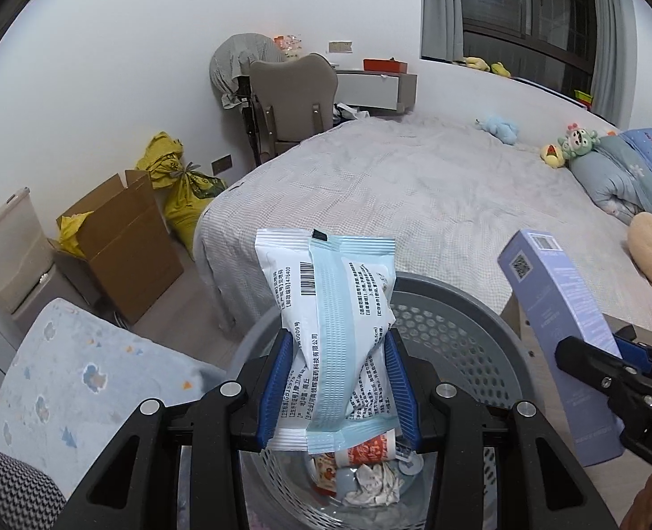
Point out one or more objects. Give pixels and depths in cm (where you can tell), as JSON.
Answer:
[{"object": "bed", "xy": [426, 193], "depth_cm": 66.0}, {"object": "open grey perforated bin", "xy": [470, 328], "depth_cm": 25.0}, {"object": "open cardboard box", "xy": [122, 243], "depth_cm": 86.3}, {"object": "chair", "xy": [292, 99], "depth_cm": 118.7}, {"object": "light-blue cushion", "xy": [82, 372]}]

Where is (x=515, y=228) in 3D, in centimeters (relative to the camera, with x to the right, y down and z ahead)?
(46.1, -9.3, 55.1)

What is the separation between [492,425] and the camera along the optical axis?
59 millimetres

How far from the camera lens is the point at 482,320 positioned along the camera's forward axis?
0.774 ft

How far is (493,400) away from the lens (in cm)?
21.7

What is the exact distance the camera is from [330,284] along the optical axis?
12.0 centimetres

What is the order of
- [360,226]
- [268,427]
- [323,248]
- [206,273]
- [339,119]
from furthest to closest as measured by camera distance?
[339,119], [206,273], [360,226], [323,248], [268,427]

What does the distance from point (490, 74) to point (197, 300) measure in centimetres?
202.4

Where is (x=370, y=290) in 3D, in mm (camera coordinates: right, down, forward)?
(20, 11, 124)

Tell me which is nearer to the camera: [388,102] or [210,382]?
[210,382]

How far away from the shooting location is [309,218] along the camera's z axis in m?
0.581

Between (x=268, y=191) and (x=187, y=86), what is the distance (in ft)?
3.611

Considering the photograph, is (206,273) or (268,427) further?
(206,273)

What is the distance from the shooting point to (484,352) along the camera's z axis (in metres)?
0.238

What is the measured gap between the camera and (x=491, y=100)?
4.027 feet

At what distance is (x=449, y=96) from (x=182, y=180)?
5.295 ft

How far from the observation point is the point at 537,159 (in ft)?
3.400

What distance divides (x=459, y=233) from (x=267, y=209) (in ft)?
1.413
